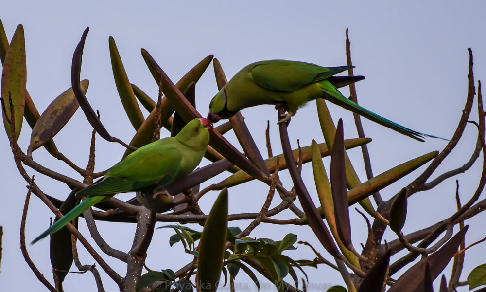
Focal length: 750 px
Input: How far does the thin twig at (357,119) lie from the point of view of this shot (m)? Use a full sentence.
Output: The distance between the camera and the thin twig at (357,119) comes out to 1.216 m.
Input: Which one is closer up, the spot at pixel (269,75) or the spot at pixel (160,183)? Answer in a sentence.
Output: Of the spot at pixel (269,75) and the spot at pixel (160,183), nearest the camera position is the spot at pixel (160,183).
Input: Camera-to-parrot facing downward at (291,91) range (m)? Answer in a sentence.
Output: The parrot facing downward at (291,91) has a depth from the camera of 1.153 m.
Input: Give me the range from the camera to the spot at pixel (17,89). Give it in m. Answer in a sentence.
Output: From the viewpoint of this photo, the spot at pixel (17,89) is 1.071 m away.
